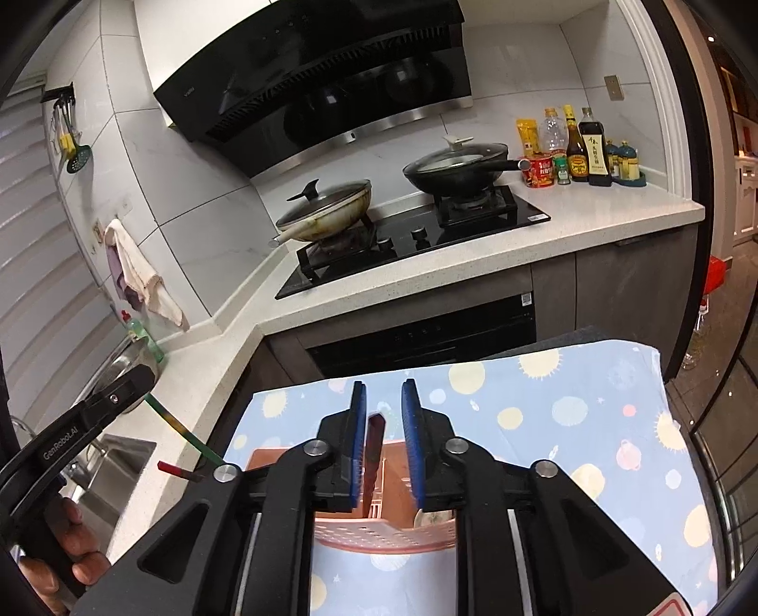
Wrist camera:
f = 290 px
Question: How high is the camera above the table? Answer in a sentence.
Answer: The camera is at 327 mm.

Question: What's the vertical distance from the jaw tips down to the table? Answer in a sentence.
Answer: The tips are 229 mm up.

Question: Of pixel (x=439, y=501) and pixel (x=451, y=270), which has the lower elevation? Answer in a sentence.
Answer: Pixel (x=451, y=270) is lower.

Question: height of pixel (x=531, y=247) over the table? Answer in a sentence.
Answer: Its height is 47 mm.

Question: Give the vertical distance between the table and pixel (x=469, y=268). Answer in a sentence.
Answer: Its height is 34 mm.

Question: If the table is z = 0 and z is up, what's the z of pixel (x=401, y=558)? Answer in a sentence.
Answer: Its height is 0 mm.

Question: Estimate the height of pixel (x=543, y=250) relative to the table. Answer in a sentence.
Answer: Its height is 35 mm.

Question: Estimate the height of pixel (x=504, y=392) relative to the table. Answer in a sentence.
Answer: Its height is 0 mm.

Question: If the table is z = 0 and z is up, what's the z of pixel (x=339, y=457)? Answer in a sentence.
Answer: Its height is 259 mm.

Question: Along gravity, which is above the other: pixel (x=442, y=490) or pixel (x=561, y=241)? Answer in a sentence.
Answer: It's pixel (x=442, y=490).

